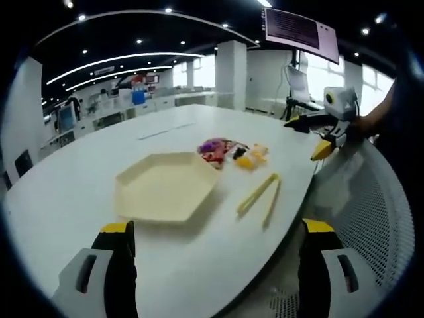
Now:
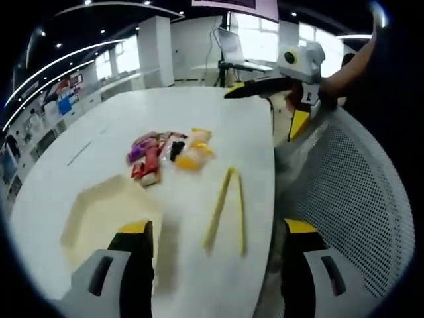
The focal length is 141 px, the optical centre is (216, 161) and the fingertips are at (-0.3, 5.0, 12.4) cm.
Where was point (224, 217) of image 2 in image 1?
[259, 202]
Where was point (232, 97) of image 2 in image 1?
[288, 126]
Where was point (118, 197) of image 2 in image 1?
[184, 168]
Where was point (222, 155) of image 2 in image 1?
[272, 165]
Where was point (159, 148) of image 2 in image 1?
[226, 149]
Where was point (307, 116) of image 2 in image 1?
[329, 145]
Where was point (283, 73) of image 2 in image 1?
[327, 111]
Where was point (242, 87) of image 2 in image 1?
[297, 120]
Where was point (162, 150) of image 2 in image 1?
[228, 151]
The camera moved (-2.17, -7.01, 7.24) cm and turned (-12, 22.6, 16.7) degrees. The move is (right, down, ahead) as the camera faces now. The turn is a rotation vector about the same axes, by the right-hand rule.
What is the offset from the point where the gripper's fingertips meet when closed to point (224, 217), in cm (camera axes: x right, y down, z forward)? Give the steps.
In image 1: (259, 202)
Lens distortion: small
Corrected for the turn = (259, 202) rotated by (12, -22.6, -16.7) degrees = (207, 165)
Disparity in y = 165 − 217 = -52 px
Pixels from centre = 165 − 161 = 4 px
Depth = (focal length × move down − pixels from centre × move ahead) / disparity = (141 × (-7.01) − 4 × 7.24) / (-52) = (-988.41 − 28.96) / (-52) = -1017.37 / (-52) = 19.6 cm
Right of the camera ≈ 1.2 cm
Down from the camera ≈ 8.3 cm
From the fingertips = (right, down, depth) − fingertips = (1.2, 8.3, 19.6) − (-0.3, 5.0, 12.4) = (1.5, 3.3, 7.2) cm
Between the fingers? no
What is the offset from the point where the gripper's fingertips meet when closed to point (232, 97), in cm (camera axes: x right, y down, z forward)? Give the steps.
In image 1: (288, 126)
Lens distortion: too large to triangulate
Estimated depth ≈ 26.1 cm
Right of the camera ≈ 3.1 cm
Down from the camera ≈ -12.9 cm
From the fingertips = (right, down, depth) − fingertips = (3.1, -12.9, 26.1) − (-0.3, 5.0, 12.4) = (3.4, -17.9, 13.7) cm
Between the fingers? no
